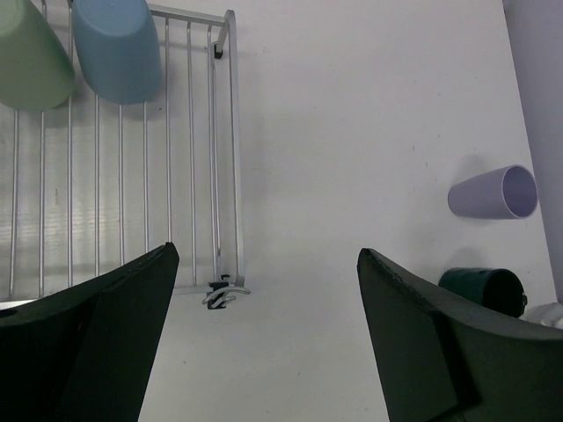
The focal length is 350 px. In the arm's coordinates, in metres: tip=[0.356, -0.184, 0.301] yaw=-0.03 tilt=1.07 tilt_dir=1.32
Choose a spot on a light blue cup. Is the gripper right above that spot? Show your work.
Light blue cup: at (114, 48)
Going straight down, the gripper lands at: (185, 259)
Error right in the picture ~ -0.082 m
Error up in the picture ~ 0.166 m
Picture right, in the arm's axes = (cos(yaw), sin(yaw)) = (cos(-0.03), sin(-0.03)) = (1.000, -0.030)
Picture up, in the arm's axes = (-sin(yaw), cos(yaw)) = (0.030, 1.000)
Move = error right * picture right + error up * picture up = -0.082 * (1.000, -0.030) + 0.166 * (0.030, 1.000) = (-0.077, 0.168) m
New position = tip + move = (0.356, -0.184) + (-0.077, 0.168) = (0.279, -0.016) m
Length of the move = sqrt((-0.077)**2 + 0.168**2) = 0.185 m
Lined up (within 0.02 m)? 0.185 >= 0.02, so no
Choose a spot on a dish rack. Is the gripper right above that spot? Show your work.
Dish rack: at (233, 132)
Going straight down, the gripper lands at: (185, 259)
Error right in the picture ~ 0.032 m
Error up in the picture ~ 0.133 m
Picture right, in the arm's axes = (cos(yaw), sin(yaw)) = (cos(-0.03), sin(-0.03)) = (1.000, -0.030)
Picture up, in the arm's axes = (-sin(yaw), cos(yaw)) = (0.030, 1.000)
Move = error right * picture right + error up * picture up = 0.032 * (1.000, -0.030) + 0.133 * (0.030, 1.000) = (0.036, 0.132) m
New position = tip + move = (0.356, -0.184) + (0.036, 0.132) = (0.392, -0.052) m
Length of the move = sqrt(0.036**2 + 0.132**2) = 0.137 m
Lined up (within 0.02 m)? 0.137 >= 0.02, so no
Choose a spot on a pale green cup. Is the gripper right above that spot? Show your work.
Pale green cup: at (31, 53)
Going straight down, the gripper lands at: (185, 259)
Error right in the picture ~ -0.142 m
Error up in the picture ~ 0.156 m
Picture right, in the arm's axes = (cos(yaw), sin(yaw)) = (cos(-0.03), sin(-0.03)) = (1.000, -0.030)
Picture up, in the arm's axes = (-sin(yaw), cos(yaw)) = (0.030, 1.000)
Move = error right * picture right + error up * picture up = -0.142 * (1.000, -0.030) + 0.156 * (0.030, 1.000) = (-0.137, 0.160) m
New position = tip + move = (0.356, -0.184) + (-0.137, 0.160) = (0.219, -0.024) m
Length of the move = sqrt((-0.137)**2 + 0.160**2) = 0.211 m
Lined up (within 0.02 m)? 0.211 >= 0.02, so no
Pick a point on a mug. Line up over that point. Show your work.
Mug: at (484, 290)
Going straight down, the gripper lands at: (185, 259)
Error right in the picture ~ 0.389 m
Error up in the picture ~ -0.035 m
Picture right, in the arm's axes = (cos(yaw), sin(yaw)) = (cos(-0.03), sin(-0.03)) = (1.000, -0.030)
Picture up, in the arm's axes = (-sin(yaw), cos(yaw)) = (0.030, 1.000)
Move = error right * picture right + error up * picture up = 0.389 * (1.000, -0.030) + (-0.035) * (0.030, 1.000) = (0.388, -0.047) m
New position = tip + move = (0.356, -0.184) + (0.388, -0.047) = (0.744, -0.231) m
Length of the move = sqrt(0.388**2 + (-0.047)**2) = 0.391 m
Lined up already (within 0.02 m)? 0.391 >= 0.02, so no
